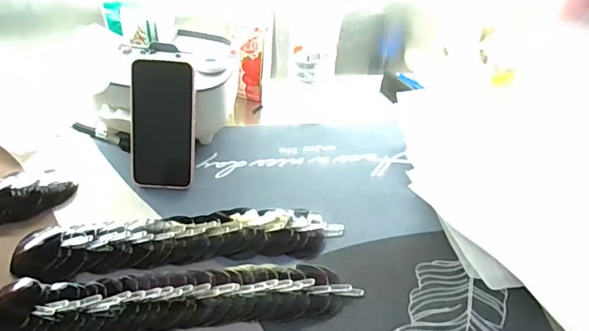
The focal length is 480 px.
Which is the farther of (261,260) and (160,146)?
(160,146)

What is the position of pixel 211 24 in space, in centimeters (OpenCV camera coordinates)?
(-12.7, -21.5, 73.6)

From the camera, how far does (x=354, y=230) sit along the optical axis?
59.2 cm

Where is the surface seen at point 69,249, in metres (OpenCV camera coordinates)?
(-0.245, 0.091, 0.527)

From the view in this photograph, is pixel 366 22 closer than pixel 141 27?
No

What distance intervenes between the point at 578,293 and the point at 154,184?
0.52 meters

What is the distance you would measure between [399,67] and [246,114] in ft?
0.99

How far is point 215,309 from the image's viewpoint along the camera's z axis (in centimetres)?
49.0

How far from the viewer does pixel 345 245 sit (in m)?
0.57

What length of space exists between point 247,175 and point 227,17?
261 mm

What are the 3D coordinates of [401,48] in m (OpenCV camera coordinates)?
(0.194, -0.212, 0.874)

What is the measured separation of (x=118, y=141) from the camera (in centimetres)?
68.7

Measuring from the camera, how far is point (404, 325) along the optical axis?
1.640ft

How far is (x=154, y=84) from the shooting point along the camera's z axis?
0.59 meters

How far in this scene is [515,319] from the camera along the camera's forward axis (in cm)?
50.9

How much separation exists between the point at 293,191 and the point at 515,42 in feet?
1.52

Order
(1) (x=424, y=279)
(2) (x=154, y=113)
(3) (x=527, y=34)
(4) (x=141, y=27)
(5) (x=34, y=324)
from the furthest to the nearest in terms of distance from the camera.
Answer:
(3) (x=527, y=34)
(4) (x=141, y=27)
(2) (x=154, y=113)
(1) (x=424, y=279)
(5) (x=34, y=324)

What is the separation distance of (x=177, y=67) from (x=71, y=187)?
0.688ft

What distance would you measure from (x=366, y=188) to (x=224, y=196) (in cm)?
18.8

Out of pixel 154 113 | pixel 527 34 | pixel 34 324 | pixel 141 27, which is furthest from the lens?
pixel 527 34

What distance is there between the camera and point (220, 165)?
0.66 meters

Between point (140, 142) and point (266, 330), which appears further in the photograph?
point (140, 142)

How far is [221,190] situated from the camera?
2.068 feet
